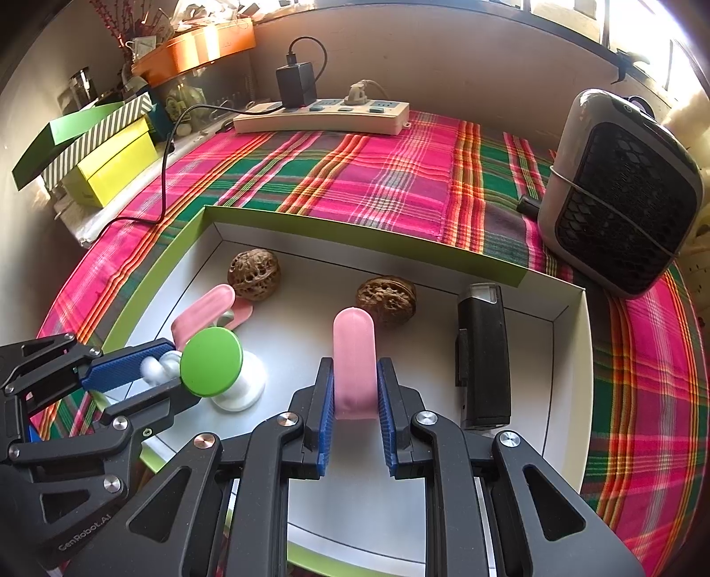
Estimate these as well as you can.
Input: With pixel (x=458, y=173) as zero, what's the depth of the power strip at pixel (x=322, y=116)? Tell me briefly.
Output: Close to 5.9 cm.
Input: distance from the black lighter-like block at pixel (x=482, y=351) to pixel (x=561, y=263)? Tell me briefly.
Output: ~12.3 cm
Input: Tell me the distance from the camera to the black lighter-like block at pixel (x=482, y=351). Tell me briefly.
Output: Depth: 10.4 cm.
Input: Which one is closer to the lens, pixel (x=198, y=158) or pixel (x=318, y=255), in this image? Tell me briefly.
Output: Looks like pixel (x=318, y=255).
